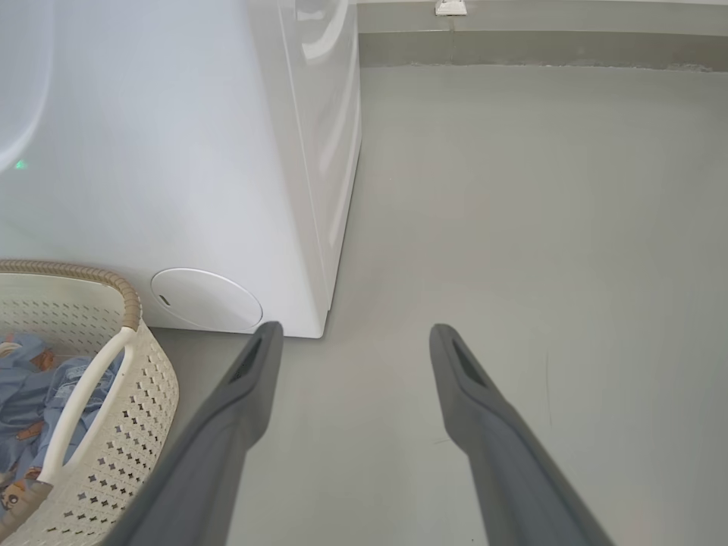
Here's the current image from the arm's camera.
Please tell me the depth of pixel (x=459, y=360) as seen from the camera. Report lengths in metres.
0.092 metres
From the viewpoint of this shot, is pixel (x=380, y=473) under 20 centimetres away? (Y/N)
N
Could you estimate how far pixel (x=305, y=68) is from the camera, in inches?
10.1 inches
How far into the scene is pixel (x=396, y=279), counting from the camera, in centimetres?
45.9 centimetres
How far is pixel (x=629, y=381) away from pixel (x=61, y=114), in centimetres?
49.4 centimetres
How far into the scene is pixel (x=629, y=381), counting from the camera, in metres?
0.368 metres
